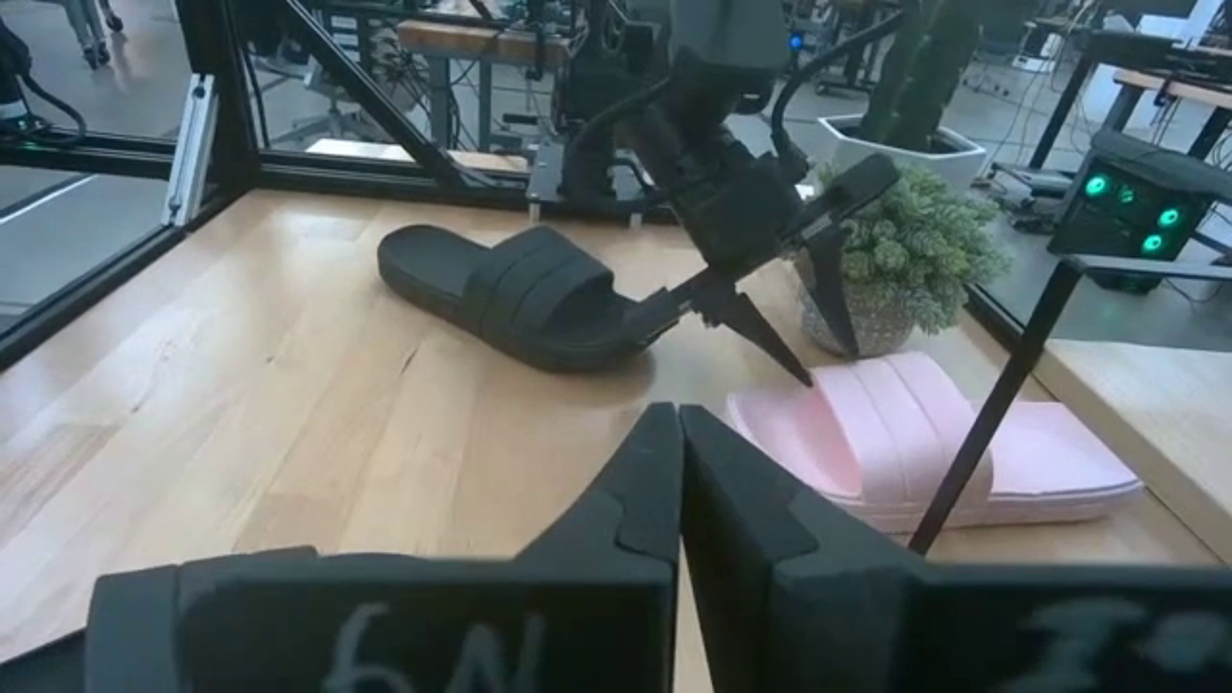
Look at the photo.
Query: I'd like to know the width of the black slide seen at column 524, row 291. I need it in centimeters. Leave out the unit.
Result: 9.7
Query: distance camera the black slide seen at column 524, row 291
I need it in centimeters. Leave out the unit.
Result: 42.6
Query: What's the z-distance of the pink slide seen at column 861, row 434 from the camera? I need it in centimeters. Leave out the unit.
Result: 33.3
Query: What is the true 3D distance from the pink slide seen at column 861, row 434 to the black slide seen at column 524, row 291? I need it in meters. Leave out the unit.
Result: 0.230
